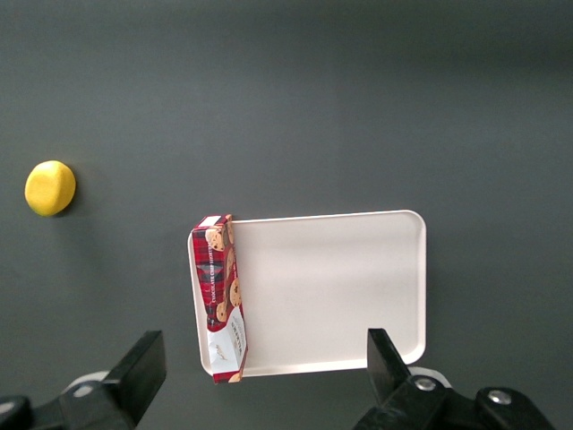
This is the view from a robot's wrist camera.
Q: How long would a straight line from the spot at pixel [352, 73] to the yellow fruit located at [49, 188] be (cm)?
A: Best guess: 46.2 cm.
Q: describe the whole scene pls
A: A plain dark grey surface with a pale tray and a red plaid package with cookie pictures lying along the tray's left side. A smooth yellow object sits off to the upper left. Two black gripper parts show at the bottom edge.
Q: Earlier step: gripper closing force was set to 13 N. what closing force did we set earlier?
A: The gripper closing force was set to 13 N.
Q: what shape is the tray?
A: rectangle with rounded corners
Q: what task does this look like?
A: probably tabletop pick-and-place with a tray
